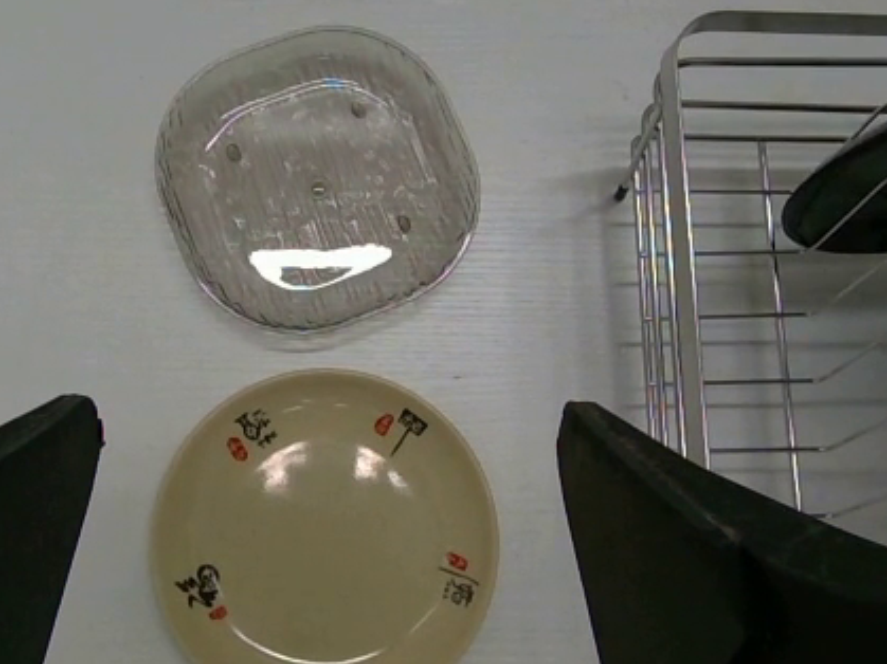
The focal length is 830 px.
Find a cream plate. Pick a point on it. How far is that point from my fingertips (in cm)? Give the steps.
Where the fingertips would meet: pixel (322, 418), depth: about 14.9 cm
Cream plate: pixel (329, 538), depth: about 37.2 cm
Forward = object depth - fingertip depth = 37.2 - 14.9 = 22.3 cm
Right of the fingertips: about -0.5 cm
Down from the fingertips: about 7.9 cm
Straight-line distance = sqrt(forward^2 + right^2 + down^2) = sqrt(22.3^2 + (-0.5)^2 + 7.9^2) = 23.7 cm
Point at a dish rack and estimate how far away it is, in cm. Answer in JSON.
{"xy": [864, 390], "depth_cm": 39.9}
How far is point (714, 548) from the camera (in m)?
0.08
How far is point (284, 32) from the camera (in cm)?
42.2
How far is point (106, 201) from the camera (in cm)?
40.2
